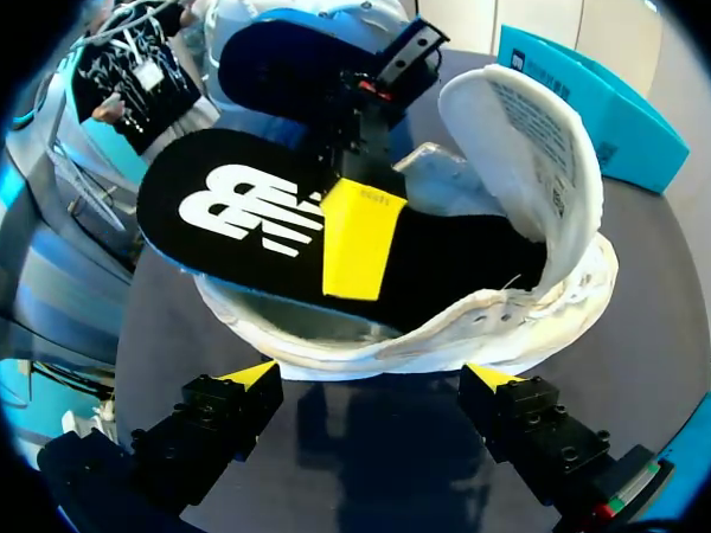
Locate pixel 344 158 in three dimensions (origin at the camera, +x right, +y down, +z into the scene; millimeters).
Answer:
(-4, -37, 80)

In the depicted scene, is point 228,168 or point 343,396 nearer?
point 228,168

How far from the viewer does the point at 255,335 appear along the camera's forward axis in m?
0.096

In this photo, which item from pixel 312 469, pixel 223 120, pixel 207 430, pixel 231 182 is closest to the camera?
pixel 207 430

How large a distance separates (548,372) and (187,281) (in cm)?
35.9

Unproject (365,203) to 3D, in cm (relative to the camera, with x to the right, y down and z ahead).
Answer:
(0.3, -2.1, 8.0)

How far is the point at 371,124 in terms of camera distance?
0.296ft

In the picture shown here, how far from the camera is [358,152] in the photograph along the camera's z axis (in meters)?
0.083

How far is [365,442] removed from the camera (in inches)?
5.69

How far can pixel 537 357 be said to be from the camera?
0.396ft

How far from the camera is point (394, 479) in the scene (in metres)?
0.127

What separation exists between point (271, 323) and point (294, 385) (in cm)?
9.3

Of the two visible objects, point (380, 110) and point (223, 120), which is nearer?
point (380, 110)

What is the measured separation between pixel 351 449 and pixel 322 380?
5.6 centimetres

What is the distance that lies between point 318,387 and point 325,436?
3.8 centimetres

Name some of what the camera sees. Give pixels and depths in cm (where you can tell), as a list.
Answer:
- shoe (497, 306)
- black insole (249, 211): 7.8 cm

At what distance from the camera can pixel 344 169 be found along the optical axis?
0.079 m

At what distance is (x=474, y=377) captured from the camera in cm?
9.2
